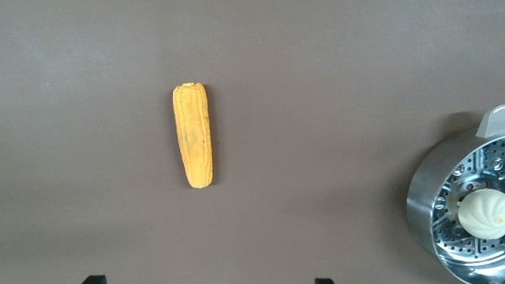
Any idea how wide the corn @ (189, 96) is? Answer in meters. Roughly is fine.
about 0.05 meters
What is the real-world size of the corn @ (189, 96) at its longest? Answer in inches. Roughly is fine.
about 6 inches
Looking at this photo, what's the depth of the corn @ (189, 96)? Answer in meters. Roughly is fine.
about 0.50 meters
